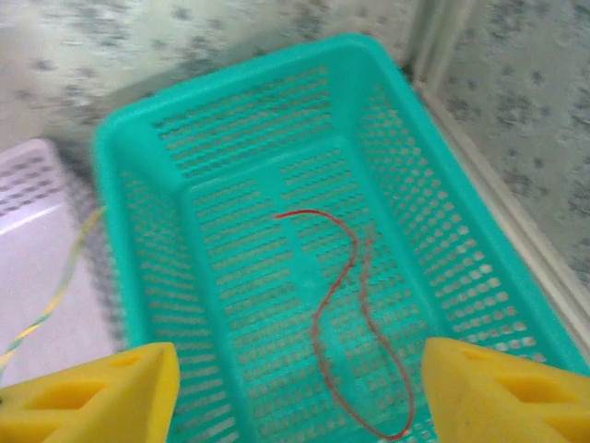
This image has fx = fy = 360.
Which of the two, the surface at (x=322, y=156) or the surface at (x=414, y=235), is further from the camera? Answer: the surface at (x=322, y=156)
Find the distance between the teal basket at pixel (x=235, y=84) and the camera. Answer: 31.4 centimeters
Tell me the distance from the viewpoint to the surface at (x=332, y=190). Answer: 37.8 centimeters
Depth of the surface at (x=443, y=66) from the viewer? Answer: 43.4 centimeters
